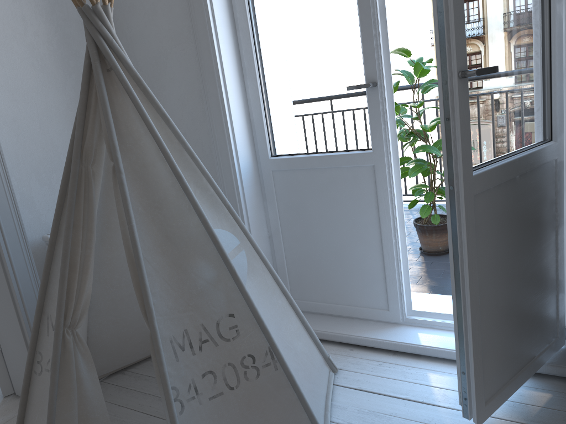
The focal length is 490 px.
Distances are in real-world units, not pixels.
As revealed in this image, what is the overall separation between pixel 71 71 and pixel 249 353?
59.0 inches

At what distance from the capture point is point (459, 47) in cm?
120

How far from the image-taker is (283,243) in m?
2.35

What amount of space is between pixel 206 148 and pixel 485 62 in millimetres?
1312

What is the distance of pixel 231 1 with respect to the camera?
2.12 metres

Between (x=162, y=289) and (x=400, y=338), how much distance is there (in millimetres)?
1079

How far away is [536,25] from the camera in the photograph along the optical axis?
1456 mm

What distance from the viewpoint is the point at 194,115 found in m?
2.24

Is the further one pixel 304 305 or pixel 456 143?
pixel 304 305

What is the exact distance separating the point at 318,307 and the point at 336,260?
28cm

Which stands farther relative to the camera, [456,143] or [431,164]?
[431,164]

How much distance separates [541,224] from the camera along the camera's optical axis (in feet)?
5.23

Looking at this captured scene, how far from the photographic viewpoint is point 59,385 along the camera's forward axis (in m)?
1.40

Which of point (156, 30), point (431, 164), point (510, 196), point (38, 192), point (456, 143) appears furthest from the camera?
point (431, 164)

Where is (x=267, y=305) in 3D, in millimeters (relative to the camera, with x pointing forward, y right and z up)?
(1741, -56, -316)

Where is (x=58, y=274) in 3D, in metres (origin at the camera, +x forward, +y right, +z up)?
(1.62, -0.74, -0.19)

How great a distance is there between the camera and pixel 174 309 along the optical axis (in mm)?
1427

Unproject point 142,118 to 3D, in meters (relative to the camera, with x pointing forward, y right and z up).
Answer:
(1.47, -0.42, 0.29)

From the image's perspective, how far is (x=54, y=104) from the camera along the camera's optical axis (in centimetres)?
209

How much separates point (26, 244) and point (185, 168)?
0.82 m

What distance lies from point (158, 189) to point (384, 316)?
119cm

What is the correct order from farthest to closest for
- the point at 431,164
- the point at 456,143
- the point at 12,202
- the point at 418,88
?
1. the point at 431,164
2. the point at 418,88
3. the point at 12,202
4. the point at 456,143

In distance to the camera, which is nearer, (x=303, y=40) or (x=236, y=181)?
(x=303, y=40)
